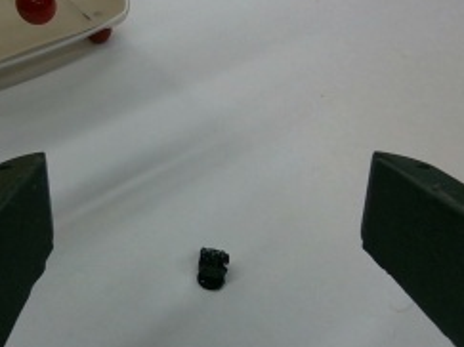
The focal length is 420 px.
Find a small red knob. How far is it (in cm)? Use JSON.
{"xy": [37, 6], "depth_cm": 18.3}
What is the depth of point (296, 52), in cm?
27.0
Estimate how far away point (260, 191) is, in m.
0.195
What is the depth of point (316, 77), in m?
0.254
